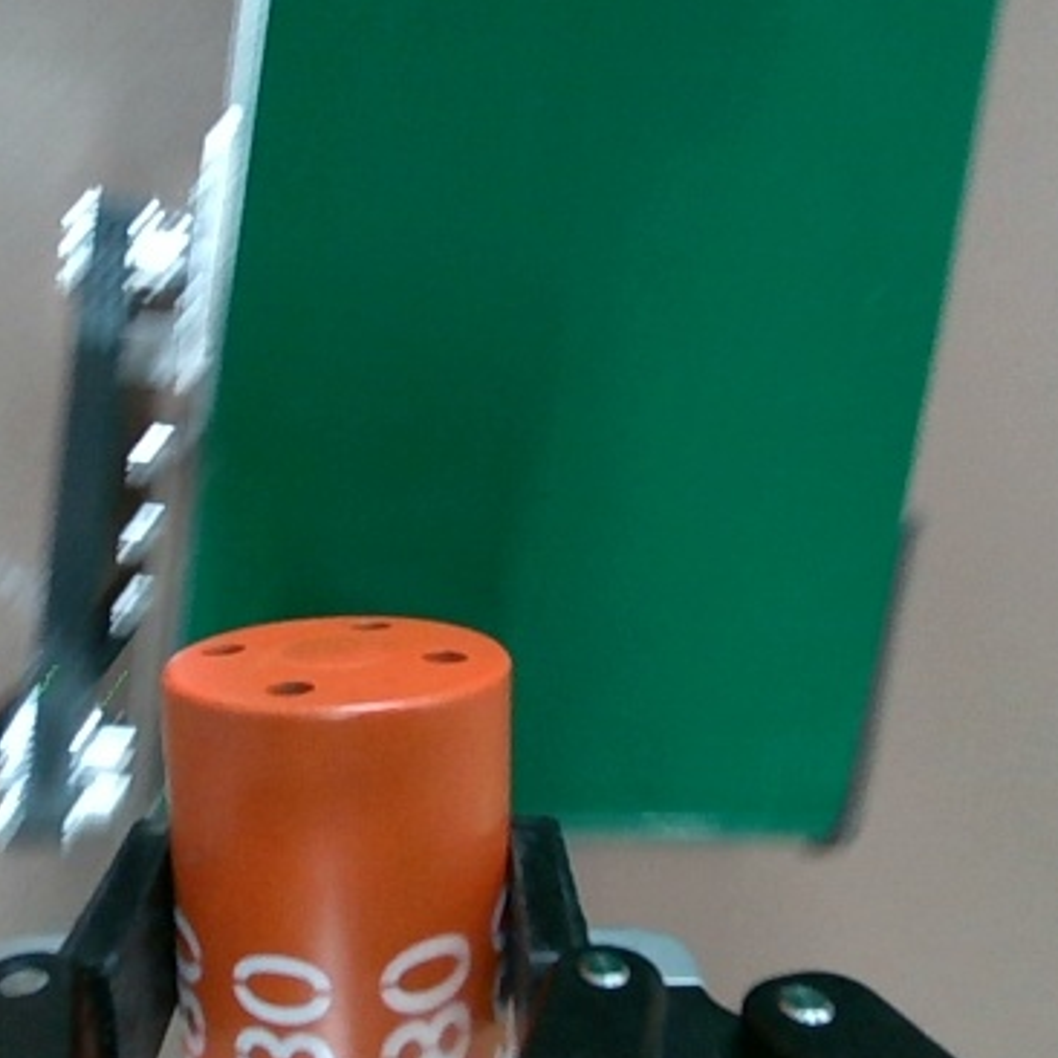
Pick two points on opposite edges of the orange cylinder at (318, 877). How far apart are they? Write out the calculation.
Physical span ≈ 4.0 cm
Edges: (174, 877), (504, 877)
Span in the image = 504 - 174 = 330 px
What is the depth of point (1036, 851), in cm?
35.1
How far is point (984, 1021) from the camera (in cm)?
35.4
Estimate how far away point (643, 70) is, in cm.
21.1
